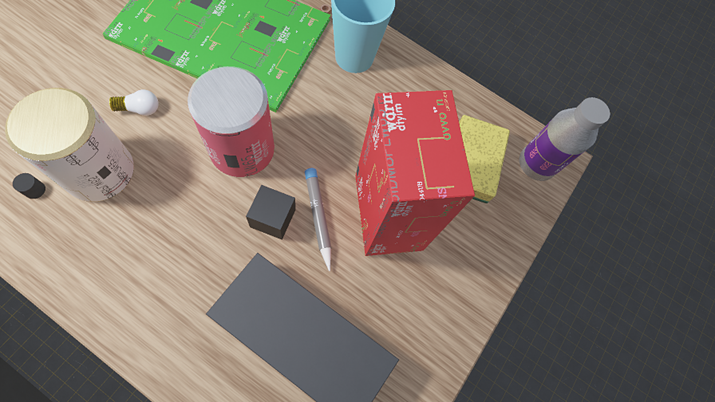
The distance separating the box seen at [411, 171] and the bottle seen at [563, 139] is roughly 21.9 centimetres.
Measured in 3D, the distance from the cup seen at [357, 35] to the can seen at [233, 120] is 18.0 centimetres.
From the viewpoint of this photo, the cup seen at [357, 35] is 51.4 centimetres away.
When the box seen at [411, 171] and the can seen at [233, 120] are compared by distance to the camera, the closer is the box.
Between the surface at [300, 124] and the surface at [272, 218], the one more in the foreground is the surface at [272, 218].
Looking through the camera, the bottle seen at [563, 139] is about 48.5 centimetres away.
